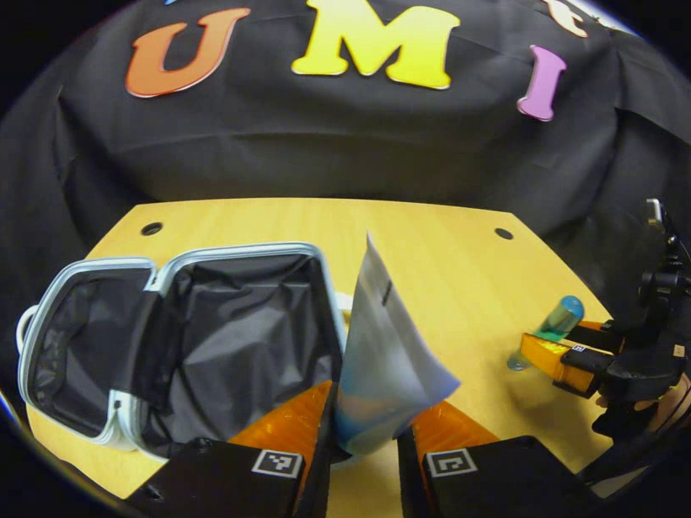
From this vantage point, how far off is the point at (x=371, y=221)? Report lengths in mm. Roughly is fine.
I'd estimate 575mm.
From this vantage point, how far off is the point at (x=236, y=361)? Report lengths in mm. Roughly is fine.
I'd estimate 269mm.
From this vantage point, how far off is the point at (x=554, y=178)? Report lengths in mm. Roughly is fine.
I'd estimate 585mm.
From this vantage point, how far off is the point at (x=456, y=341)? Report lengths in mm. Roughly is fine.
I'd estimate 327mm.
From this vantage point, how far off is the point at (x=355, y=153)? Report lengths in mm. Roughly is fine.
I'd estimate 579mm.
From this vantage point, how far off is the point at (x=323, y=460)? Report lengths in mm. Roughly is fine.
I'd estimate 66mm.
